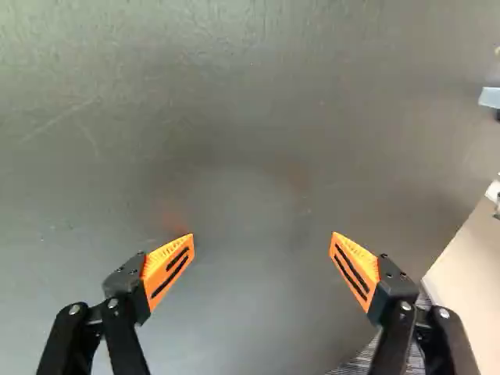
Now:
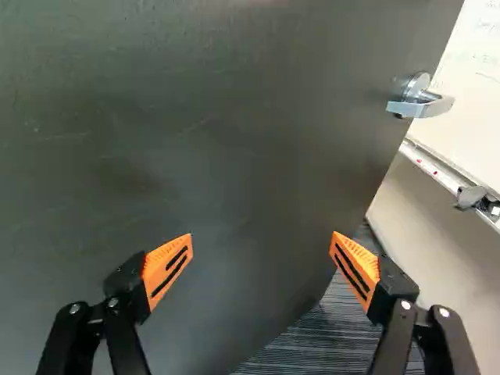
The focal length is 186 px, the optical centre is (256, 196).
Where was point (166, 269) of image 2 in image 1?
on the gripper
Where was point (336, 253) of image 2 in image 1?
on the gripper
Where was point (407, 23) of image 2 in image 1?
out of view
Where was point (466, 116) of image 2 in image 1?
out of view
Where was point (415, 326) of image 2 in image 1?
on the gripper
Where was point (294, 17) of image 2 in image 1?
out of view
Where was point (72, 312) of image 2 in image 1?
on the gripper
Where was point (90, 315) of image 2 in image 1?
on the gripper
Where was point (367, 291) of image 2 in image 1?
on the gripper
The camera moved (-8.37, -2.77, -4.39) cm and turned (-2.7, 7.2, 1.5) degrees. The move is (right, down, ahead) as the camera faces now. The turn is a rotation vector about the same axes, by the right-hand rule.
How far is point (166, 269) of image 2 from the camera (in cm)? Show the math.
Same point in image 1: it moves with the camera, so can't triangulate
Depth by eye ≈ 14.5 cm
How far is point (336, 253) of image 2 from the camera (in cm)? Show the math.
Same point in image 1: it moves with the camera, so can't triangulate
Depth by eye ≈ 17.3 cm
